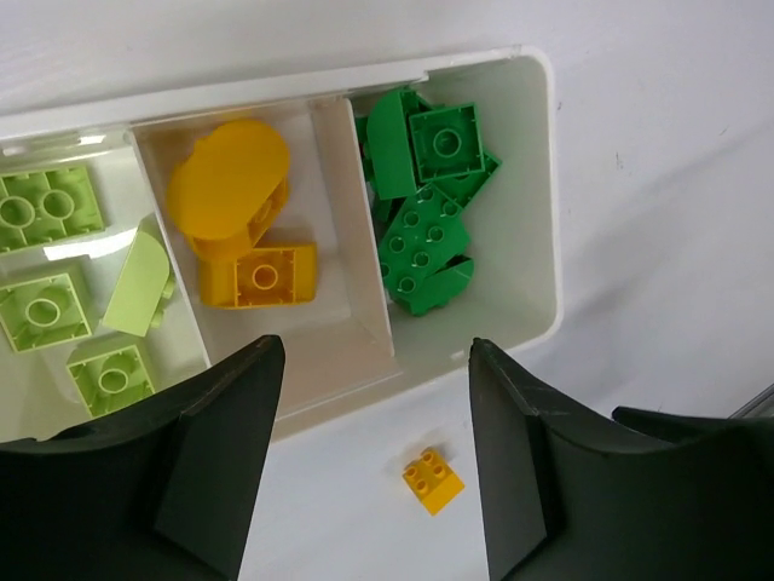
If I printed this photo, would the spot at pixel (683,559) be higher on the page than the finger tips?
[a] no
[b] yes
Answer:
a
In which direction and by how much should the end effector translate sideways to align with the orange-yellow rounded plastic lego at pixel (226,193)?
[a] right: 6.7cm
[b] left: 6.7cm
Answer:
b
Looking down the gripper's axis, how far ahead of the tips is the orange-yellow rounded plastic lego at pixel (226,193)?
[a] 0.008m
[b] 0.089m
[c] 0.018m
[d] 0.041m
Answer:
b
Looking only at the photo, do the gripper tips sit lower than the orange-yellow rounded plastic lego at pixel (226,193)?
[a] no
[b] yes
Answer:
b
